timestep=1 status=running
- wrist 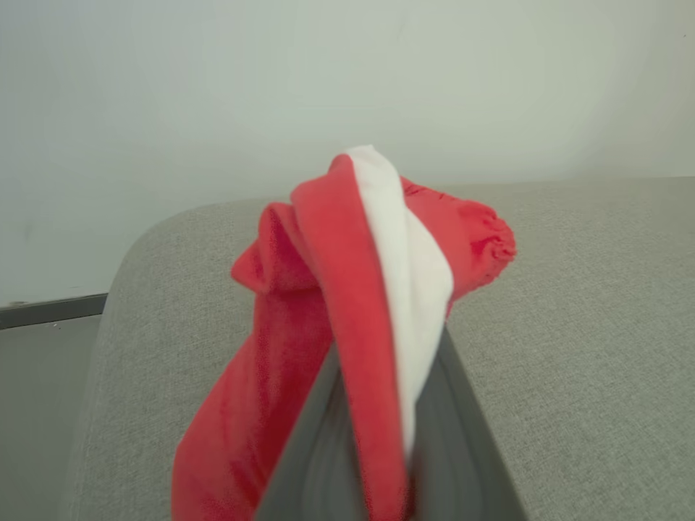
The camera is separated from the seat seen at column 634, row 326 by 9in.
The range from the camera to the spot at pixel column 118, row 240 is 23in.
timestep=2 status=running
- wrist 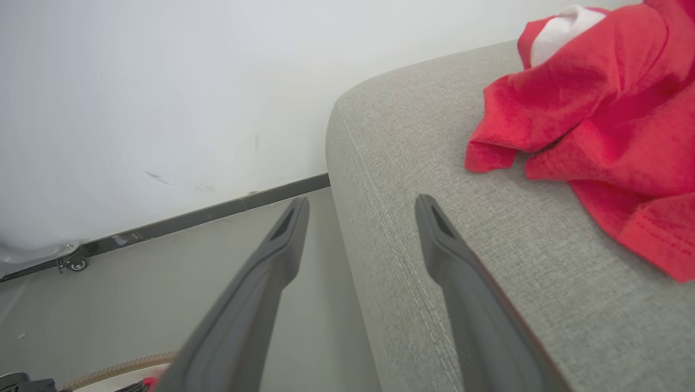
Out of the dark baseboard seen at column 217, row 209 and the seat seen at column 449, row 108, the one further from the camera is the dark baseboard.
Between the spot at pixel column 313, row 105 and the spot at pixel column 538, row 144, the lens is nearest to the spot at pixel column 538, row 144.
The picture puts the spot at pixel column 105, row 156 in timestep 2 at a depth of 24in.
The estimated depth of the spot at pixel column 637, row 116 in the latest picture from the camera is 5in.
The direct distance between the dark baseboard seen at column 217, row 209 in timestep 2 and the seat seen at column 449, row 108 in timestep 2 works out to 27in.
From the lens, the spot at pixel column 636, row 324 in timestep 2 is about 4in away.
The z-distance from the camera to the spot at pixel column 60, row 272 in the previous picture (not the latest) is 23in.
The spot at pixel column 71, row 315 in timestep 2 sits 24in from the camera.
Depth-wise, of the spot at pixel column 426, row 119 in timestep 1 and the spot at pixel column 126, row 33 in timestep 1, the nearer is the spot at pixel column 126, row 33 in timestep 1.
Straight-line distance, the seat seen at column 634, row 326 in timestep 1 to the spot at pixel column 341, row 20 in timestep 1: 18in.
